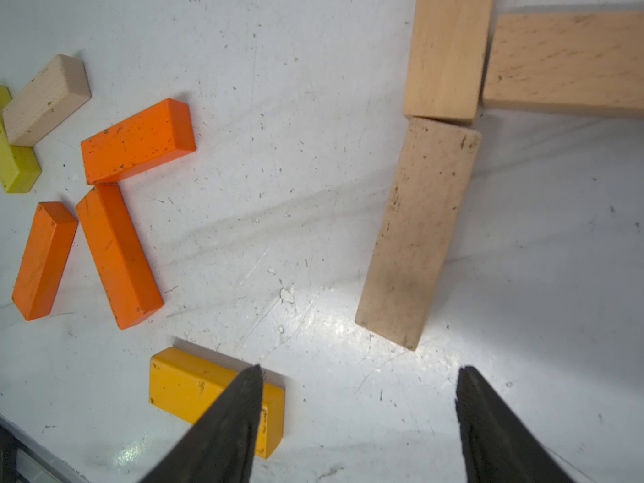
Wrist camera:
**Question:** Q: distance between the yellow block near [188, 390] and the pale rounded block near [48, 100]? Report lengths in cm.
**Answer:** 21.8 centimetres

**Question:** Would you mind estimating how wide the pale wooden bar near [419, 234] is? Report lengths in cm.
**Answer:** 2.9 centimetres

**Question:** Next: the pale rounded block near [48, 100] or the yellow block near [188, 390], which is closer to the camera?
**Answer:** The yellow block

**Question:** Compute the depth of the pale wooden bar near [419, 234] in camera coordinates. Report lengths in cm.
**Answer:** 12.7 centimetres

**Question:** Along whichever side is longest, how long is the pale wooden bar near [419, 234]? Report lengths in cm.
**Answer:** 8.8 centimetres

